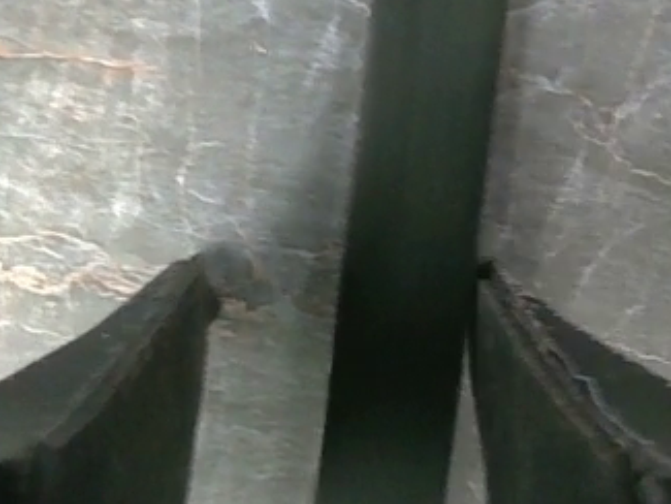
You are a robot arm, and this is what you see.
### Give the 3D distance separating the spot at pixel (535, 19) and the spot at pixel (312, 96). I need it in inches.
1.6

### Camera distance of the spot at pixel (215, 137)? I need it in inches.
6.0

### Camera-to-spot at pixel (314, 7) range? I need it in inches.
5.8

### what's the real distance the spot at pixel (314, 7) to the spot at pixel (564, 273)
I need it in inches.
2.5

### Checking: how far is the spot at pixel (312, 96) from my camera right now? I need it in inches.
5.9

